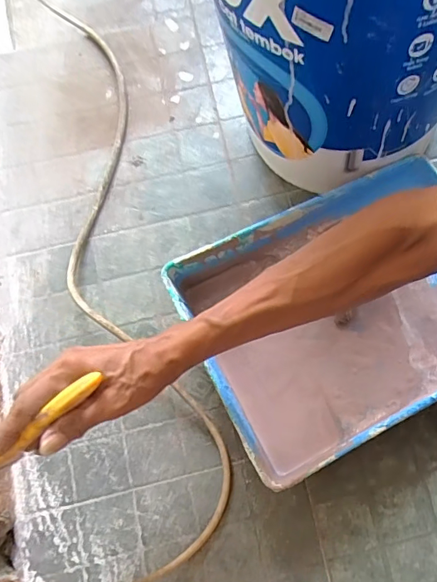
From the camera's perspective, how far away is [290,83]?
0.438 meters

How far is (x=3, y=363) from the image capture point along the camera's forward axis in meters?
0.608

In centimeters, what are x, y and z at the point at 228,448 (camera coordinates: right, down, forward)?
(1.7, 19.4, 50.5)

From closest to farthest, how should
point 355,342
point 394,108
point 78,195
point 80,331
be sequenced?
point 394,108, point 355,342, point 80,331, point 78,195

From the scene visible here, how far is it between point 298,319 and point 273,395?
159 millimetres

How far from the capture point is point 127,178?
673 millimetres

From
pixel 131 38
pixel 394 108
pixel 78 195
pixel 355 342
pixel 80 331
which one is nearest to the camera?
pixel 394 108

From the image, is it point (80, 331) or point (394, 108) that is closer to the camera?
point (394, 108)

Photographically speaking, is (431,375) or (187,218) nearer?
(431,375)

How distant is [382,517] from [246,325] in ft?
0.944

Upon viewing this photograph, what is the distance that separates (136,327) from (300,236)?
0.788ft

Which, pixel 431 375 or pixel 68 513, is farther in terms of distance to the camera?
pixel 68 513

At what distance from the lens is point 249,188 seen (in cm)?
62.8

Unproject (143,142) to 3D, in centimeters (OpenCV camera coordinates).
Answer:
(-9.0, -20.0, 68.9)

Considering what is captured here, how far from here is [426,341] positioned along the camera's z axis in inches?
18.51

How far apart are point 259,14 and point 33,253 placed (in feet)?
1.398

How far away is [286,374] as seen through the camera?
0.504m

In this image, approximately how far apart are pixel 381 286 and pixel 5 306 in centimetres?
49.8

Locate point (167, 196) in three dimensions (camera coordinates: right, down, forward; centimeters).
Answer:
(-5.7, -12.1, 64.9)

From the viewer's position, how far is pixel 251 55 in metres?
0.449

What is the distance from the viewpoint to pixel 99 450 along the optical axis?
1.770 feet

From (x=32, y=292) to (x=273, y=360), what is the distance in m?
0.334

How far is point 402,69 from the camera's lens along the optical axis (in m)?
0.389
